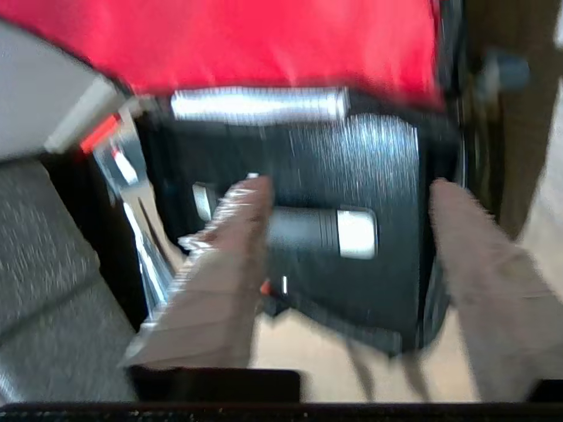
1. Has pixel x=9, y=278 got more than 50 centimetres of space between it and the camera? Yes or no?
yes
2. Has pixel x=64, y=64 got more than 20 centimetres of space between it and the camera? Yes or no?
yes
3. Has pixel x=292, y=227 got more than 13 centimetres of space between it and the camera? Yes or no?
yes
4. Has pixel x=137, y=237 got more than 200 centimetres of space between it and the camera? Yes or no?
no
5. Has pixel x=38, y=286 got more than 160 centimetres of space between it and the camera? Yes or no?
no
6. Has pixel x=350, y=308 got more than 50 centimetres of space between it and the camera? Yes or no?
no
